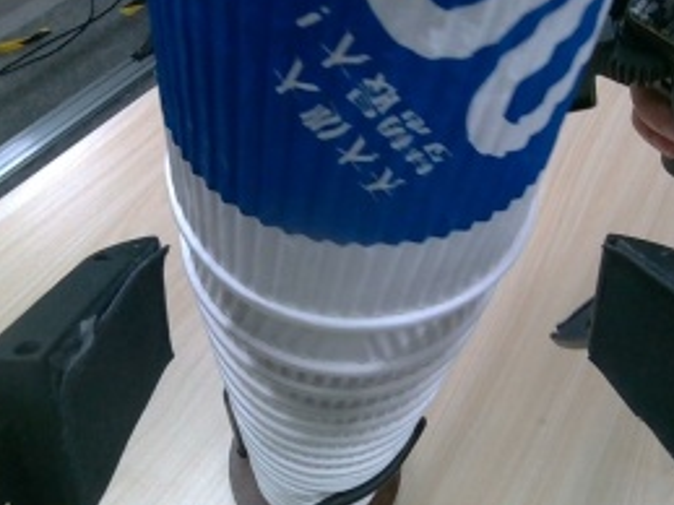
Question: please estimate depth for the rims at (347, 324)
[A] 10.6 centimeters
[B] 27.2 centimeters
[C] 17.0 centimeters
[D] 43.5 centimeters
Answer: [A] 10.6 centimeters

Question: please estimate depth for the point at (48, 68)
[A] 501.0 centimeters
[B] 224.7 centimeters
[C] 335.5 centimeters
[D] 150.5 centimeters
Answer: [D] 150.5 centimeters

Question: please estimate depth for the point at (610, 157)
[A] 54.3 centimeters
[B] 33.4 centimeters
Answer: [A] 54.3 centimeters

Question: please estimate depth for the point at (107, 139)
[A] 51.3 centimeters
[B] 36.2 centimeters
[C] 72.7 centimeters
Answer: [A] 51.3 centimeters

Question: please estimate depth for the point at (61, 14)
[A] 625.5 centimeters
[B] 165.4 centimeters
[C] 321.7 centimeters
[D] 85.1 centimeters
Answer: [B] 165.4 centimeters

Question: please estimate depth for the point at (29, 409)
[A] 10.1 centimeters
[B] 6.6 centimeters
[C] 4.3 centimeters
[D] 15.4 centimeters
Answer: [B] 6.6 centimeters

